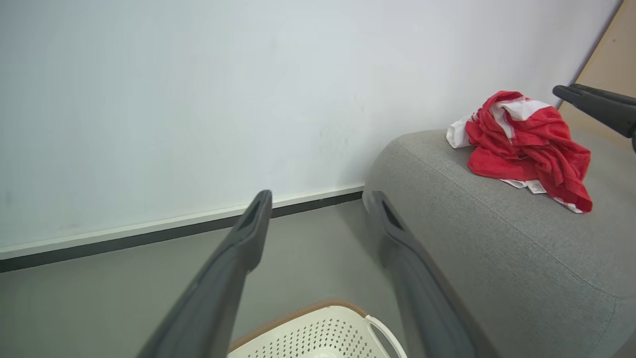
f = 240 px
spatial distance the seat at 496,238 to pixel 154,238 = 77.6 cm
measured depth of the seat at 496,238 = 42.0 cm
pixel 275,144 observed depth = 62.5 cm
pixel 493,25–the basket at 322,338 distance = 99.2 cm
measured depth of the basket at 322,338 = 47.7 cm
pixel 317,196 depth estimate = 78.2 cm
